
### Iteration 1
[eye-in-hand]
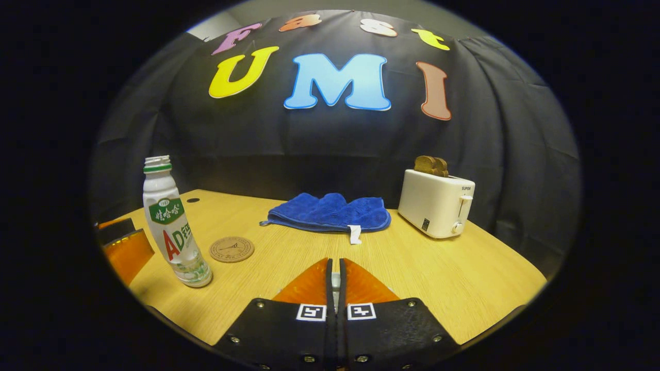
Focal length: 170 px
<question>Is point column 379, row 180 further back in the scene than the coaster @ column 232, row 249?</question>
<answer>Yep.</answer>
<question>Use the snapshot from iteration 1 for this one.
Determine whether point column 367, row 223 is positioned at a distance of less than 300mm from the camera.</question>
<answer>Nope.</answer>
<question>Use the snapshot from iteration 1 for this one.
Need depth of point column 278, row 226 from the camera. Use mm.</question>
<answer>377mm.</answer>

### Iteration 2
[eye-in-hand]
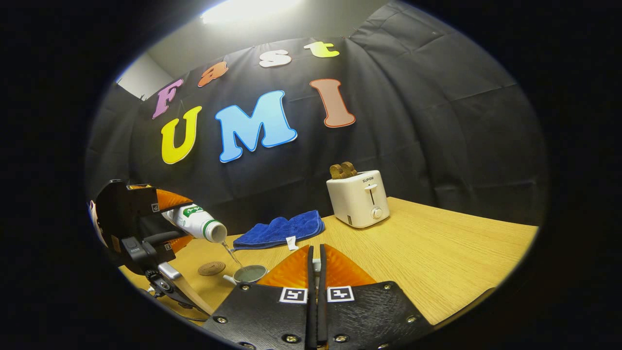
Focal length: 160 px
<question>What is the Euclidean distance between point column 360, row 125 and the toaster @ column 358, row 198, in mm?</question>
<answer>478mm.</answer>

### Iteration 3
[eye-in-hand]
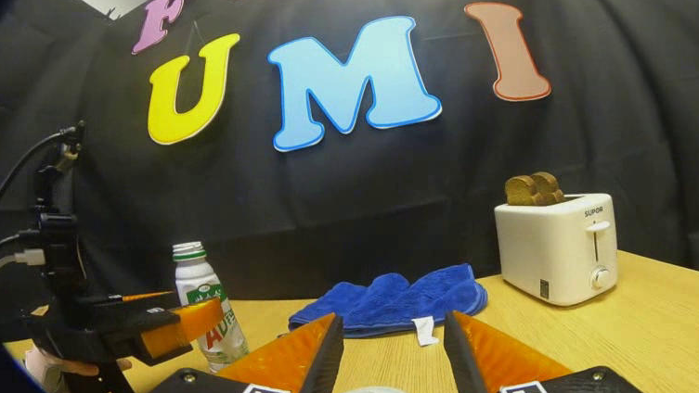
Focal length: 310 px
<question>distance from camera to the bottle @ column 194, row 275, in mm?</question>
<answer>274mm.</answer>
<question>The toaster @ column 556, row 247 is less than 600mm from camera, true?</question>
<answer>Yep.</answer>
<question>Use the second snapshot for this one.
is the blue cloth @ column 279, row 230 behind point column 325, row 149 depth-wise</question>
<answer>Nope.</answer>
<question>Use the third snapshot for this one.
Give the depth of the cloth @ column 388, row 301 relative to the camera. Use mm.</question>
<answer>429mm.</answer>
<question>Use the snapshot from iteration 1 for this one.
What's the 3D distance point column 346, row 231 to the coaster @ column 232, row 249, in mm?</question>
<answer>243mm.</answer>
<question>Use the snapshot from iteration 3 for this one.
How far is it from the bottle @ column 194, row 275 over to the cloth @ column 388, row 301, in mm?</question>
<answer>286mm.</answer>
